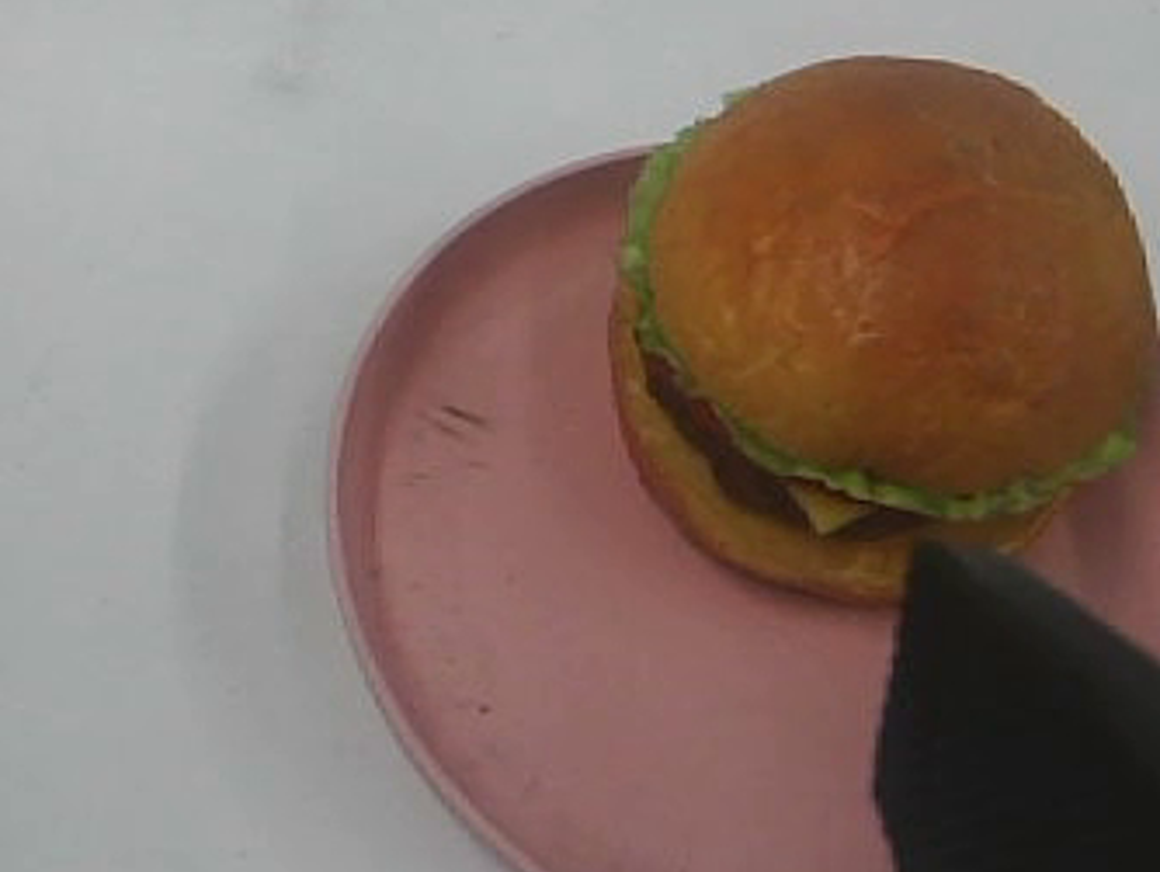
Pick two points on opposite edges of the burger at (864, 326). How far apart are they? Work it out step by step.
Real size: about 11.6 cm
Opposite edges: (623, 427), (1129, 216)
Apparent size = sqrt((1129 - 623)^2 + (427 - 216)^2) = 548 px
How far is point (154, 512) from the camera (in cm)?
39.9
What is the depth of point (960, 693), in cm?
10.8
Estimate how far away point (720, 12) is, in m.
0.514
